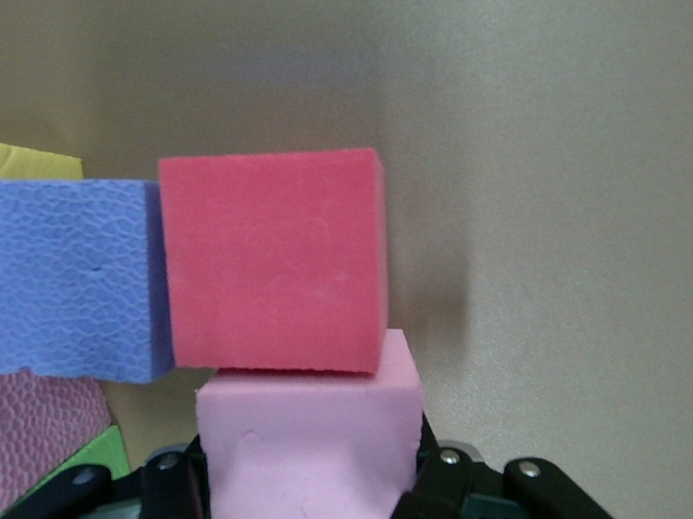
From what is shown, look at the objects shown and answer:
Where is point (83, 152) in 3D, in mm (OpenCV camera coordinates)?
(-110, -45, 172)

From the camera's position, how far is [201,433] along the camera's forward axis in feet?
0.380

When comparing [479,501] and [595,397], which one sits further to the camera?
[595,397]

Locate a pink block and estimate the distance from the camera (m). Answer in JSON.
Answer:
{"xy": [310, 433], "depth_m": 0.115}

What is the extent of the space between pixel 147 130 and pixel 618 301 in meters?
0.196

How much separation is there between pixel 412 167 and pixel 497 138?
0.110ft

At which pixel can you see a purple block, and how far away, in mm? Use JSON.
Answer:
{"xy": [75, 281], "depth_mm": 115}

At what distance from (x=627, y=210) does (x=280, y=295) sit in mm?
132

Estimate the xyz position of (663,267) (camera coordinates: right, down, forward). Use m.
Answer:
(0.117, 0.002, 0.155)

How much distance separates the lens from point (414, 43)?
0.156 metres

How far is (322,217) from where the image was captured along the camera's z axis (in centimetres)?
10.4

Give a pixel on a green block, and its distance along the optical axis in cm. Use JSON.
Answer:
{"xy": [101, 453], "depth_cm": 17.7}

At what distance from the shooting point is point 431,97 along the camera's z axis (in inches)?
6.23

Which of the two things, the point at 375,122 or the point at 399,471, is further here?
the point at 375,122

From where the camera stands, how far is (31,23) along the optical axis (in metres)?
0.170

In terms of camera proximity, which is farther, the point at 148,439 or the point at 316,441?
the point at 148,439

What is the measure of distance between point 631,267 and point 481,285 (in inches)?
2.18

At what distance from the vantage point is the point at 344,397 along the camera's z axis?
0.373 feet

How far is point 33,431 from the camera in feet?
0.487

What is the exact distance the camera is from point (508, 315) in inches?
6.46
